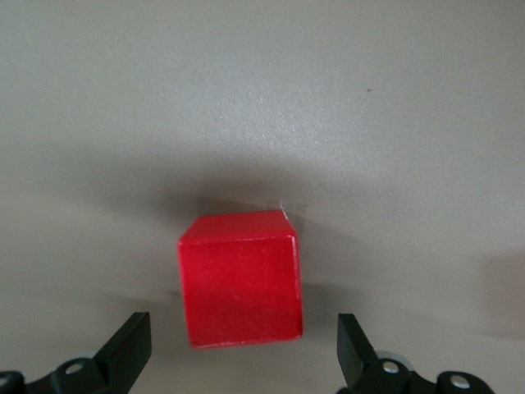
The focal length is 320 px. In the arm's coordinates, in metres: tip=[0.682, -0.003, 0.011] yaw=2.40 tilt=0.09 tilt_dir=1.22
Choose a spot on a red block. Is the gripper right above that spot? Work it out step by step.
Red block: at (238, 258)
Going straight down, the gripper lands at: (246, 300)
Error right in the image: about -0.001 m
Error up in the image: about 0.044 m
Image right, in the arm's axes = (cos(yaw), sin(yaw)) = (cos(2.40), sin(2.40)) = (-0.737, 0.675)
Image up, in the arm's axes = (-sin(yaw), cos(yaw)) = (-0.675, -0.737)
Move = error right * image right + error up * image up = -0.001 * (-0.737, 0.675) + 0.044 * (-0.675, -0.737) = (-0.029, -0.033) m
Goal = tip + move = (0.682, -0.003) + (-0.029, -0.033) = (0.653, -0.036) m
Length of the move = sqrt((-0.029)^2 + (-0.033)^2) = 0.044 m
Lined up (within 0.02 m)? 0.044 >= 0.02, so no
